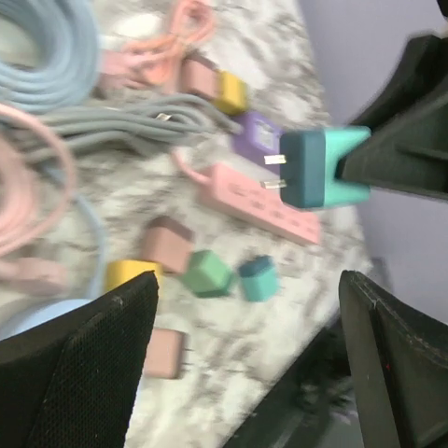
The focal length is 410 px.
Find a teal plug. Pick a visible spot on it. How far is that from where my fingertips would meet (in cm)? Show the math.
Where the fingertips would meet: at (248, 279), depth ≈ 14.9 cm
Teal plug: at (257, 270), depth ≈ 46.7 cm
Forward = object depth − fingertip depth = 46.7 − 14.9 = 31.8 cm
Right of the fingertips ≈ -0.5 cm
Down from the fingertips ≈ 2.9 cm
Straight-line distance = √(forward² + right² + down²) = √(31.8² + (-0.5)² + 2.9²) = 31.9 cm
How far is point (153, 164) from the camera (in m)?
0.396
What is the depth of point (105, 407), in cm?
9.8
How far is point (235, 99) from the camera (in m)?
0.482
